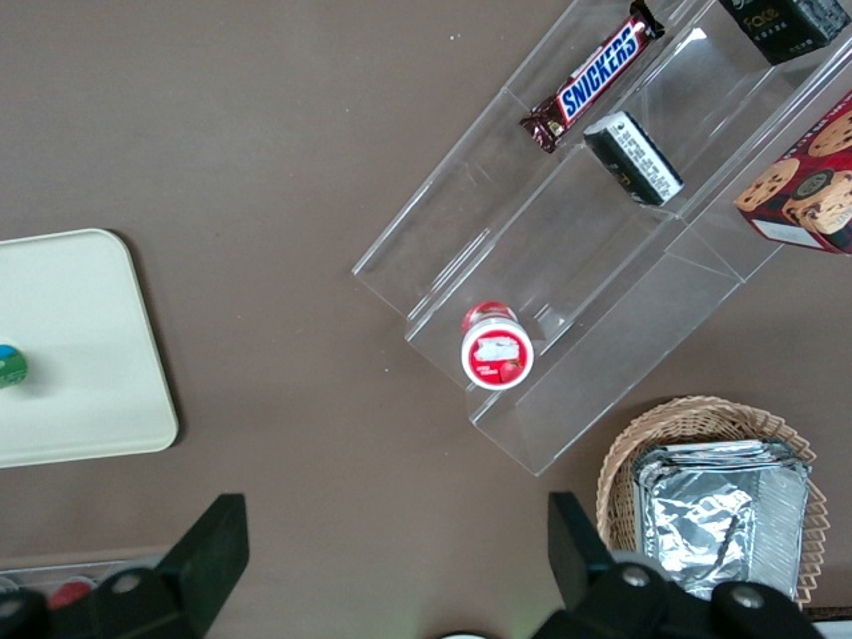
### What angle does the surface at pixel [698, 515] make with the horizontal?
Roughly 9 deg

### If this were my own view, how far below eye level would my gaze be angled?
Roughly 75 deg

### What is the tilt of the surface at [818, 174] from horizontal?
Roughly 87 deg

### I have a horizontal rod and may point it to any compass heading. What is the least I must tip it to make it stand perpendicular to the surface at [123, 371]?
Roughly 90 deg

